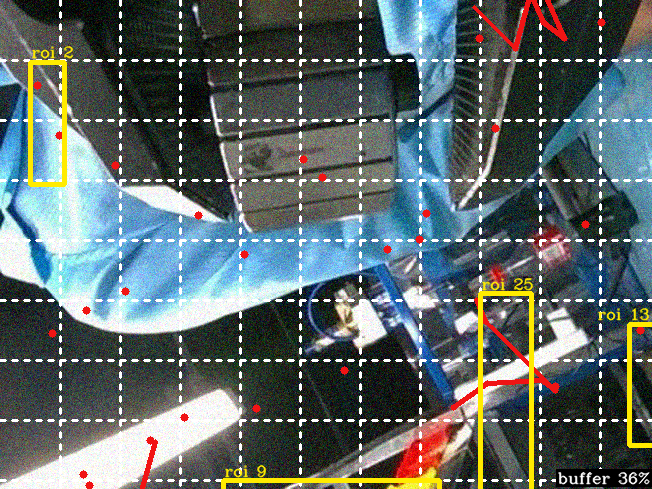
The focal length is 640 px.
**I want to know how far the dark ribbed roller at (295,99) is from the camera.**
8.7 centimetres.

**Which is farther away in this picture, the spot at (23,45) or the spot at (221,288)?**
The spot at (221,288).

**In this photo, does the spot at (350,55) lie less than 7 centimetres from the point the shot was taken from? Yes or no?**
No.

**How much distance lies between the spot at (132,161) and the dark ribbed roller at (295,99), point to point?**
2.2 centimetres.

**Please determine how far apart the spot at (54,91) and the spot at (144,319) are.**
62.2 centimetres.

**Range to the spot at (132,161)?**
8.0 centimetres.

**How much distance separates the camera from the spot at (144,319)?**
66.8 centimetres.

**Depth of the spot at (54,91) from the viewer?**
7.2 centimetres.

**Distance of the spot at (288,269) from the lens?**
63.7 centimetres.

